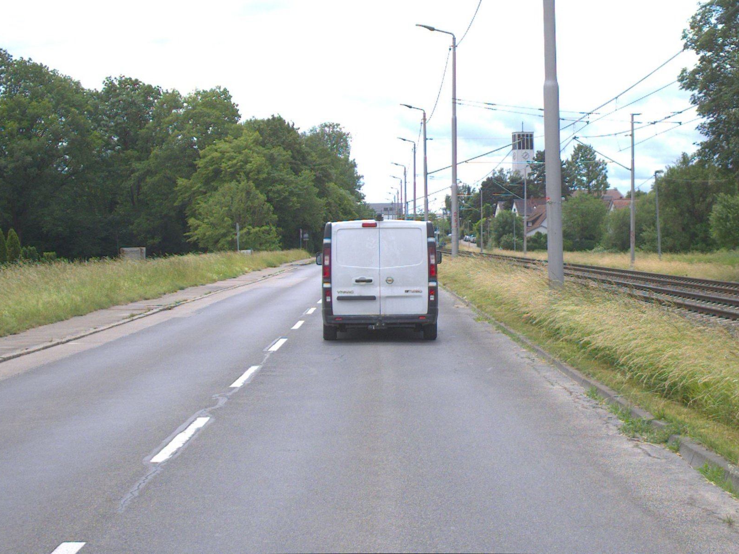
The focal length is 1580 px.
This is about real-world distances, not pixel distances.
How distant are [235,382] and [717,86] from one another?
50449 mm

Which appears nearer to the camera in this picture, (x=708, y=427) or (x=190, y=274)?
(x=708, y=427)

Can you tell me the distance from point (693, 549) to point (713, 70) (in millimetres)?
60343

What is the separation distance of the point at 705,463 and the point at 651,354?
11.9 feet

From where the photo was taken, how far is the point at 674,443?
12095 millimetres

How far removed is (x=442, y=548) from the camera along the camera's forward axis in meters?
8.13

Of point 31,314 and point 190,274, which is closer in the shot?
point 31,314

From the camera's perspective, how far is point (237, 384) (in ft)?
57.0

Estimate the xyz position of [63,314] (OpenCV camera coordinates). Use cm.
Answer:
(-618, 75, 3211)

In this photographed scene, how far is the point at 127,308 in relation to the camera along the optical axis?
37.1m

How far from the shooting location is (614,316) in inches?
667

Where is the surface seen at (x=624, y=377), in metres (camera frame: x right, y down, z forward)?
(2.70, 1.06, 16.73)

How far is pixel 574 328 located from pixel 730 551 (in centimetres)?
1126

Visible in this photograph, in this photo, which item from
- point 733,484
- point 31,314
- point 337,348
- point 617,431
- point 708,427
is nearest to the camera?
point 733,484

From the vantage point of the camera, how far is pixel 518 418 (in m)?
14.1

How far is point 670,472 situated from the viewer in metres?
10.7

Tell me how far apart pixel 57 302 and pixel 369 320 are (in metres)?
10.7

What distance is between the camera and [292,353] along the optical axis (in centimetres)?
2215

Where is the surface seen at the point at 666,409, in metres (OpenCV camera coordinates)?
(2.53, 1.12, 13.44)

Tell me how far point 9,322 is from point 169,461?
18.0 m

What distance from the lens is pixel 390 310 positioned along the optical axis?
2414 centimetres

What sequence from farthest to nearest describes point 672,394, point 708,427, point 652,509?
point 672,394 → point 708,427 → point 652,509
